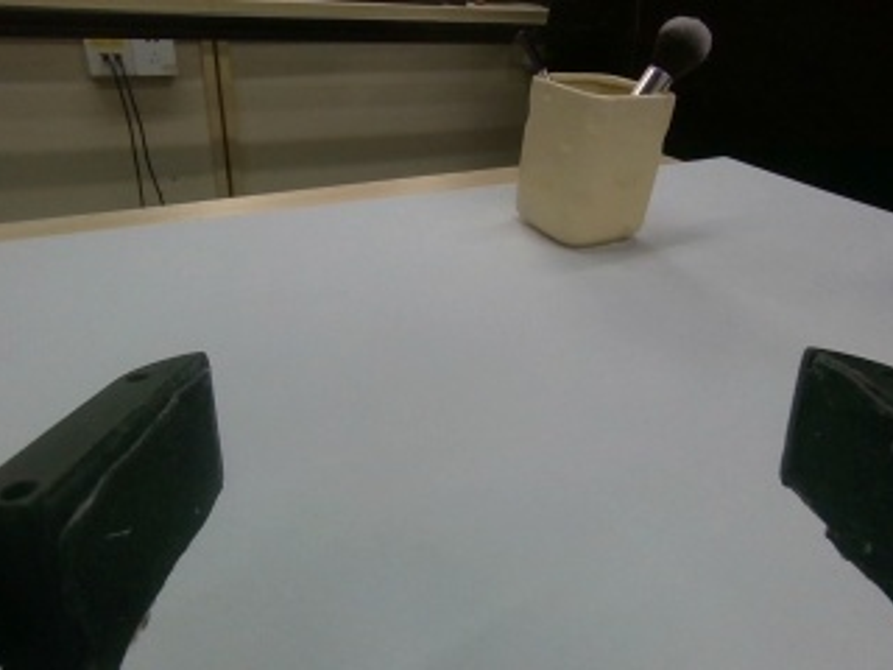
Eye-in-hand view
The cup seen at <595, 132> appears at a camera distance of 39.9 cm.
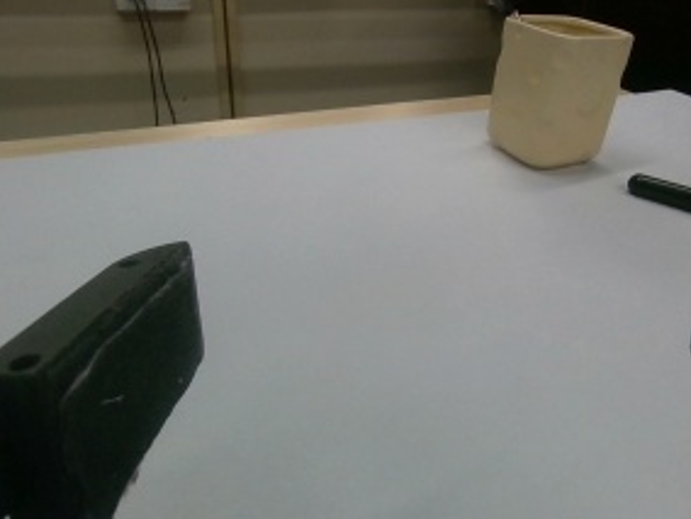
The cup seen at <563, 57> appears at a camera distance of 38.6 cm.
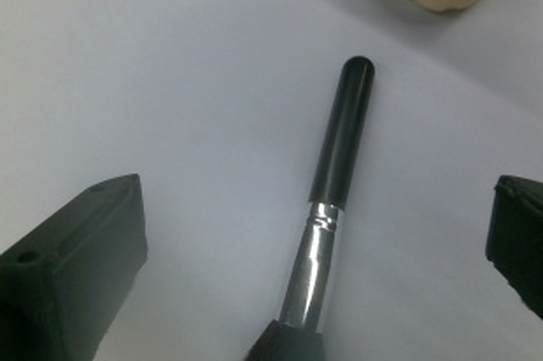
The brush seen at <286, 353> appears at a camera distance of 13.9 cm.
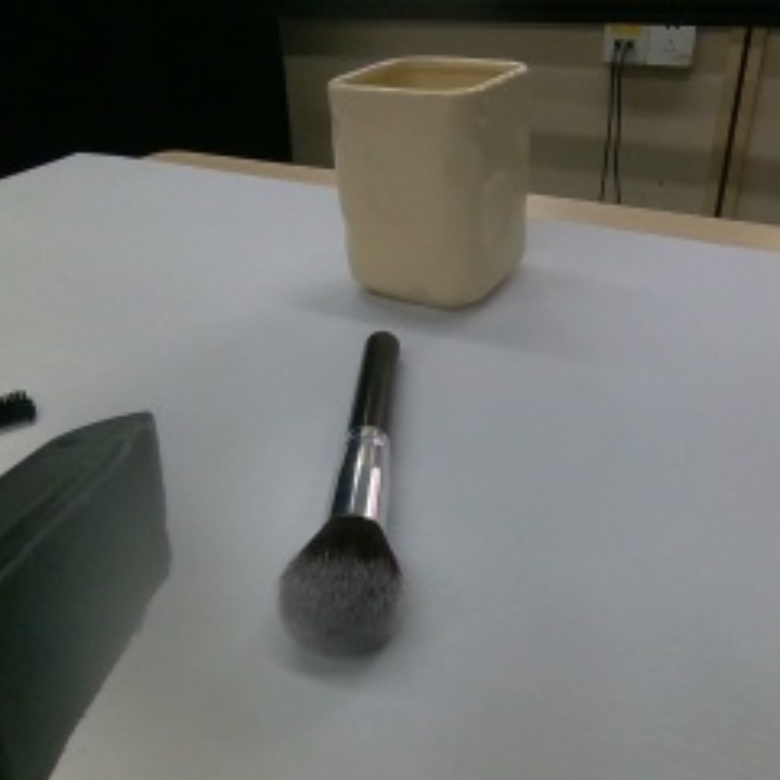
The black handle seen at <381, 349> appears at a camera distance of 30.7 cm.
